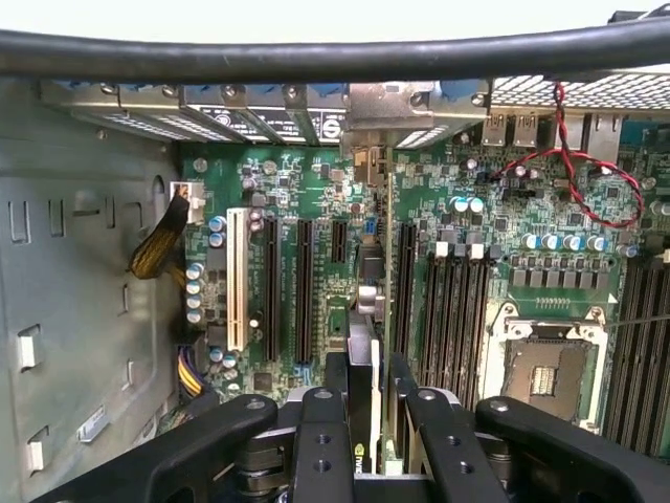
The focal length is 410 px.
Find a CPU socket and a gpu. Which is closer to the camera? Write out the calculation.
CPU socket: at (544, 378), depth ≈ 26.4 cm
Gpu: at (365, 315), depth ≈ 15.9 cm
Compare the depths: 15.9 < 26.4
Closer: gpu
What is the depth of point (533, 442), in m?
0.091
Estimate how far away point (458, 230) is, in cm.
25.2
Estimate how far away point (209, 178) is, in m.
0.248
